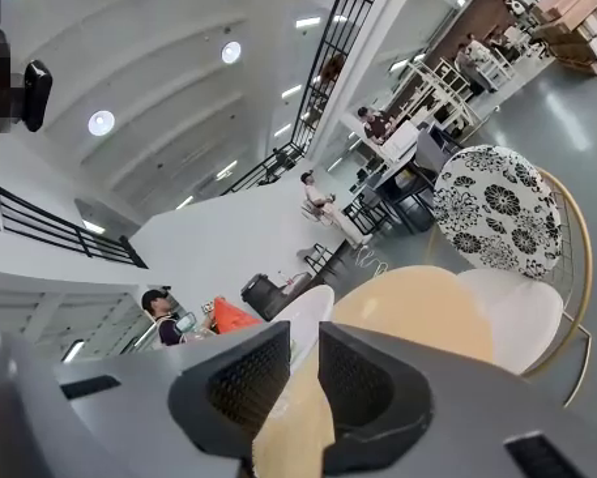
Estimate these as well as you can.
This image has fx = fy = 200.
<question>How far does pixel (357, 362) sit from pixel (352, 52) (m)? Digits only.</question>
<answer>4.56</answer>
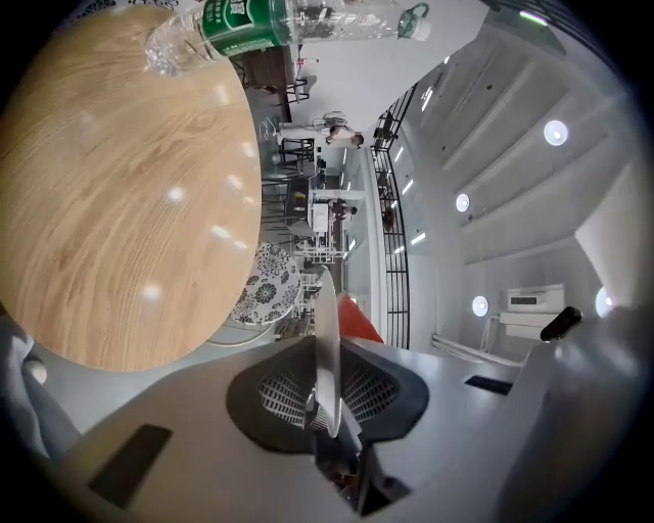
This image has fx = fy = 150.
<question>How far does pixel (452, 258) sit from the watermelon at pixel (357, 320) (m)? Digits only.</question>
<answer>5.49</answer>
